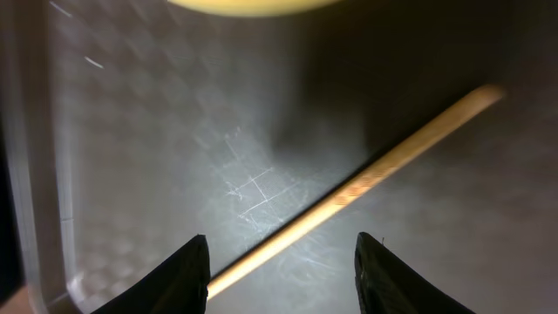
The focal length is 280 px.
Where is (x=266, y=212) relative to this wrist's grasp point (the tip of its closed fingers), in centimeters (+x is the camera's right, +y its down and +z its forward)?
(-0.5, -0.7, 4.5)

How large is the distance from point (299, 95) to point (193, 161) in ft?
0.20

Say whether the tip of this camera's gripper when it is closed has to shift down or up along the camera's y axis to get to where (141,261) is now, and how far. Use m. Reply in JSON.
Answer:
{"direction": "down", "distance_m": 0.027}

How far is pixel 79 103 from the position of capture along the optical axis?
5.52 inches

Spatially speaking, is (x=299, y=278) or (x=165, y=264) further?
(x=299, y=278)

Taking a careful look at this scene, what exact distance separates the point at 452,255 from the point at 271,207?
0.283 feet

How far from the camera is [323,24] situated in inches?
4.35

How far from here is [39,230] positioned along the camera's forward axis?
0.17 m

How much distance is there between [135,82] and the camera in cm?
13.2

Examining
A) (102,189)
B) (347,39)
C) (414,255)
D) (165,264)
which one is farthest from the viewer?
(102,189)

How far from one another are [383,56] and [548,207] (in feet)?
0.30

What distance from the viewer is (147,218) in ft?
0.51

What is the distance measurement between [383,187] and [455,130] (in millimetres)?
37

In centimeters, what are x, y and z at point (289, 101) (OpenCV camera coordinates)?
(0.5, -2.3, 12.2)

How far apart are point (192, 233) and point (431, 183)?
11.9cm

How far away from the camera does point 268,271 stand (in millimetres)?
150

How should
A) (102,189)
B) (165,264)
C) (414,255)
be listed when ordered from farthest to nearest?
(102,189) → (414,255) → (165,264)

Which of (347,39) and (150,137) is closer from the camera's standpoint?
(347,39)

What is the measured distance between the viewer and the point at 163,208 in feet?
0.49

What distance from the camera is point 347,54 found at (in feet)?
0.37

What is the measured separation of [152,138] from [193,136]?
22 mm

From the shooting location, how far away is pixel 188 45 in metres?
0.12

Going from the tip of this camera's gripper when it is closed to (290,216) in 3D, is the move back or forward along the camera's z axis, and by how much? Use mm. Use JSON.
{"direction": "forward", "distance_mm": 43}

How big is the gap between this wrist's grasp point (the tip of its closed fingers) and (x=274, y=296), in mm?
72

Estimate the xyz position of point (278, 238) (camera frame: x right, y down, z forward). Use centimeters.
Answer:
(0.1, 4.1, 14.1)

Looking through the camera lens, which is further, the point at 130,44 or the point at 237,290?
the point at 237,290

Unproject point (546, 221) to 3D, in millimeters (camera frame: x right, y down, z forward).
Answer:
(112, 28, 117)
